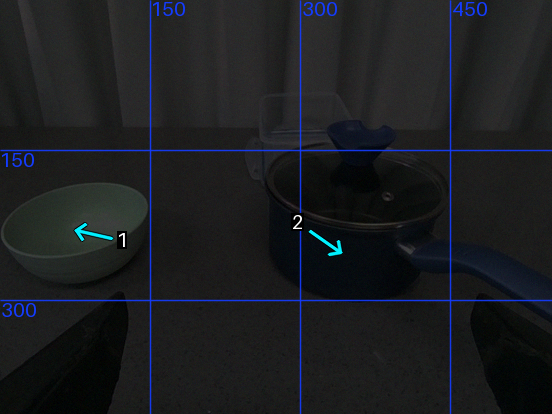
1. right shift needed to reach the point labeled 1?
no
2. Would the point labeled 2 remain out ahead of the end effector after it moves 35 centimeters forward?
no
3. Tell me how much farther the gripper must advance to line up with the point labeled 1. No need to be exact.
31 centimeters
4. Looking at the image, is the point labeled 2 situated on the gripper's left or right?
right
